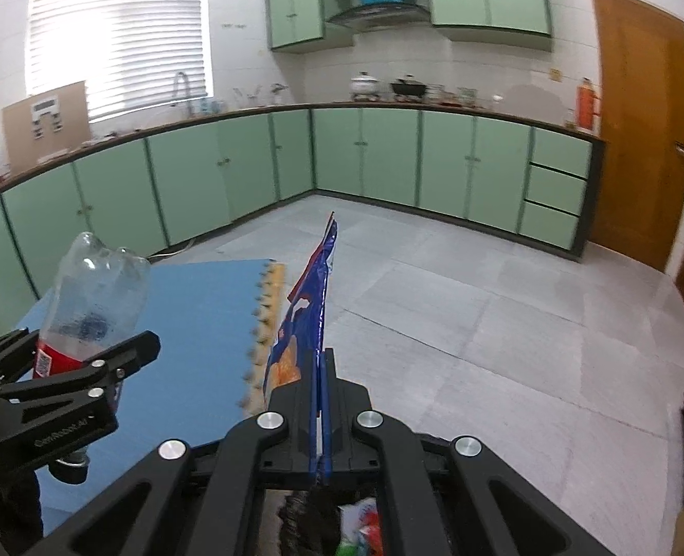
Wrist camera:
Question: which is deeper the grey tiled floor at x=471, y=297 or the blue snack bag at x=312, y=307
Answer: The grey tiled floor.

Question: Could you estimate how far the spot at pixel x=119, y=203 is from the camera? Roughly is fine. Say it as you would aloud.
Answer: Four feet.

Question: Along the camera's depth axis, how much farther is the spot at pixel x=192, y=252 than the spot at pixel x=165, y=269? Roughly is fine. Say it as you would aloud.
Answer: Four feet.

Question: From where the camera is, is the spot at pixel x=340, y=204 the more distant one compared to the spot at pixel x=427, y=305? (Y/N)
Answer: Y.

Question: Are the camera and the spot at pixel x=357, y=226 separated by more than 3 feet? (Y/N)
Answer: Y.

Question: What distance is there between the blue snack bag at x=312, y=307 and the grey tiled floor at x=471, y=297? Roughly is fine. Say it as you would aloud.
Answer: Four feet.

